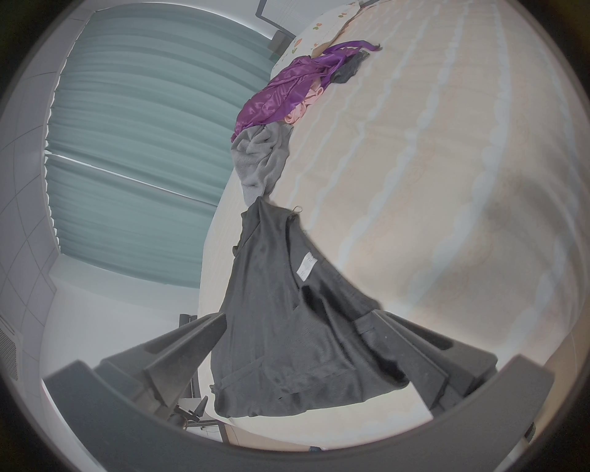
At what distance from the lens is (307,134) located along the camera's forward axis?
0.981 feet

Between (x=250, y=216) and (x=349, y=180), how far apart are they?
0.263 meters

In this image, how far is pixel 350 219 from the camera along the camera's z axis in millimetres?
167

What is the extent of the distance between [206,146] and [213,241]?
38.70 inches

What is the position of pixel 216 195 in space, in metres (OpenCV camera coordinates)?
(-0.858, -0.438, 1.602)

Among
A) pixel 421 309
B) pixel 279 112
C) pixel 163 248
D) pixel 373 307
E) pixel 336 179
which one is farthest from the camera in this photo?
pixel 163 248

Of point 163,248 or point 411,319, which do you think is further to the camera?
point 163,248

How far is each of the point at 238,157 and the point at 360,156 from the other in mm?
285

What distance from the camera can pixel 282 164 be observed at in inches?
13.32

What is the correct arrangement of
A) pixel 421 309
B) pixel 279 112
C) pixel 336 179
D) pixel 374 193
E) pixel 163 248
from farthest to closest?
pixel 163 248 → pixel 279 112 → pixel 336 179 → pixel 374 193 → pixel 421 309

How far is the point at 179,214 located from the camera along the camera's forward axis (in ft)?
5.216

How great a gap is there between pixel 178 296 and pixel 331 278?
308.6cm

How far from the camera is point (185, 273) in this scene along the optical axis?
2.248 meters

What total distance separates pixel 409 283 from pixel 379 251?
0.128 ft

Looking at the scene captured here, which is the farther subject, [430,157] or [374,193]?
[374,193]

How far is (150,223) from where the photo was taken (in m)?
1.526

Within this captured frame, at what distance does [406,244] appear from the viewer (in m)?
0.114

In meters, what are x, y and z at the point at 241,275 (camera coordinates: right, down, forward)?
(-0.124, 0.091, 0.354)

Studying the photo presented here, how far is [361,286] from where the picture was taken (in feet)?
0.454

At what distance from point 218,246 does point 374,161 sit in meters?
0.759

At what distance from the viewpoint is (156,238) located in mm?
1683

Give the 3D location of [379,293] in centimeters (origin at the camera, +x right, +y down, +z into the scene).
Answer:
(7.3, 4.9, 12.2)

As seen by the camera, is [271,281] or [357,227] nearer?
[357,227]
